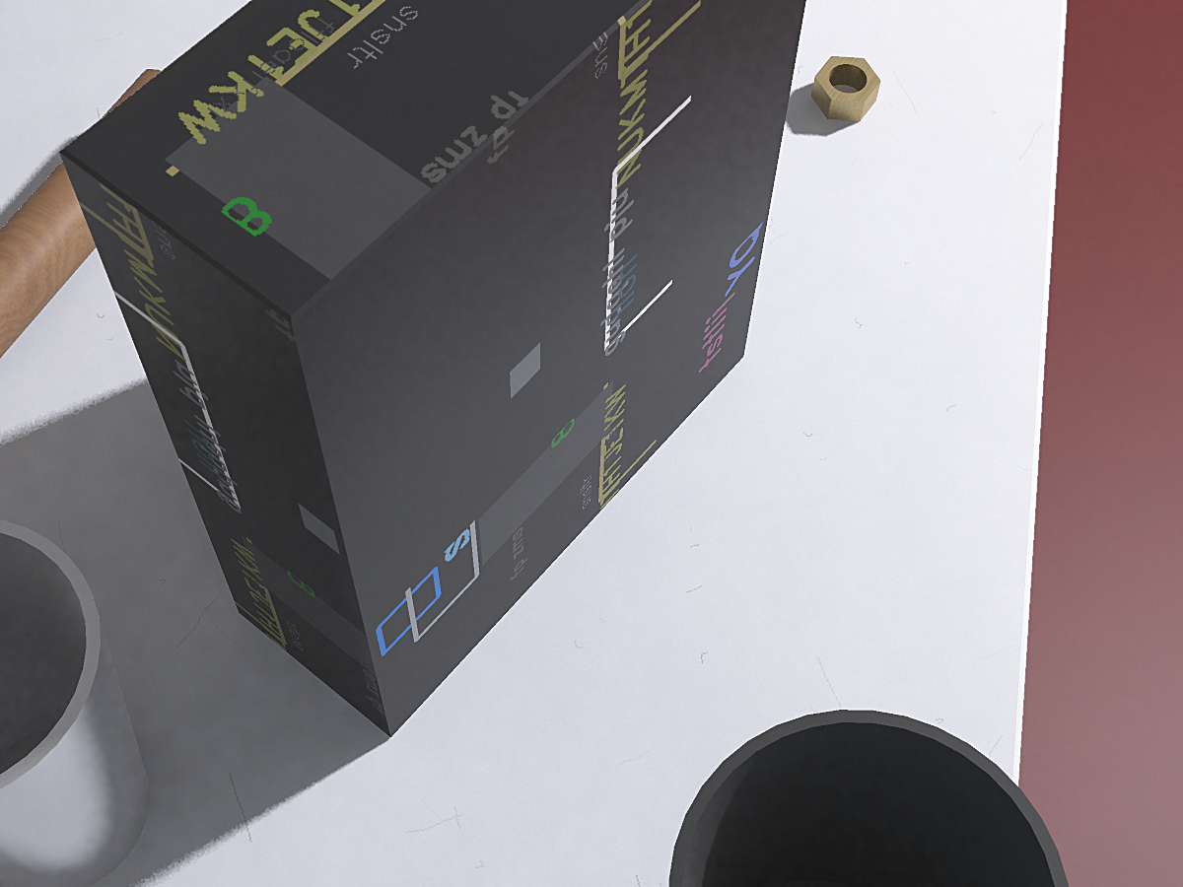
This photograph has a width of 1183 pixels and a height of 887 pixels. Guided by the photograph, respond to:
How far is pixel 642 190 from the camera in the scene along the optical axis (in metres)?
0.381

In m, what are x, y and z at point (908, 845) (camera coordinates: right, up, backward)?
(0.077, -0.097, -0.412)

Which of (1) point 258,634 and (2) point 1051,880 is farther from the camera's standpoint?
(1) point 258,634

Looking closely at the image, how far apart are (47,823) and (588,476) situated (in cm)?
16.7

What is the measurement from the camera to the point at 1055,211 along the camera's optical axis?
1.680 meters

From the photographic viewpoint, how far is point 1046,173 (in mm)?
565

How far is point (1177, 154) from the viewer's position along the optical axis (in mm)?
1719

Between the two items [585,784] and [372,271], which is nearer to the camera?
[372,271]

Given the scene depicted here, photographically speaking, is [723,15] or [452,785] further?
[452,785]

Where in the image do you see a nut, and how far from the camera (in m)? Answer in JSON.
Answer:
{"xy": [848, 76], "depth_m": 0.579}

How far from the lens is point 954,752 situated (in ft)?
1.234

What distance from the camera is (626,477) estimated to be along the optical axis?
19.66 inches

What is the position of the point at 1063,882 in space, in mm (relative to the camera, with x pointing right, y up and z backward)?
(100, -93, -361)

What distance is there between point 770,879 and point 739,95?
7.75 inches

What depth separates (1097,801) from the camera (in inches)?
54.34

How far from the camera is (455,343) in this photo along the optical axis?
34.7cm

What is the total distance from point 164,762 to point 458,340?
0.582ft

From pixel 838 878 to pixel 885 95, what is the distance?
27.3cm
